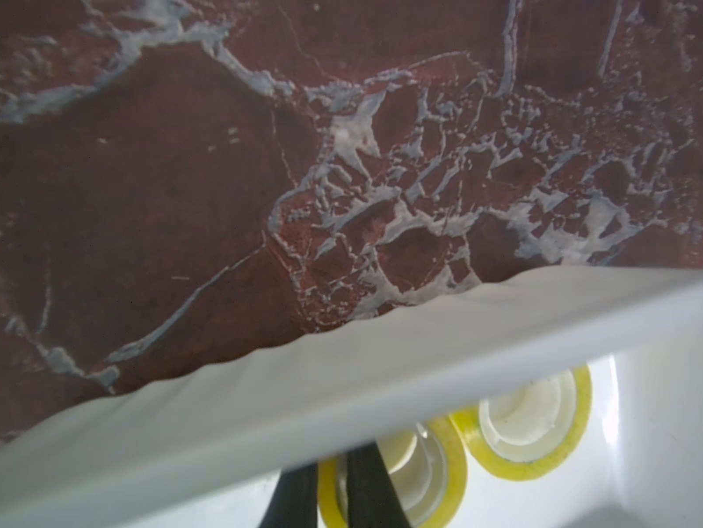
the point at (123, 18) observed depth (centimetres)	8
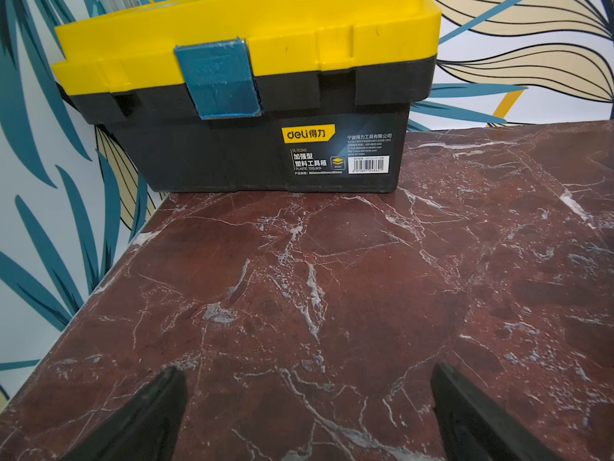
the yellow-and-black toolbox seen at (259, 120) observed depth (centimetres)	26
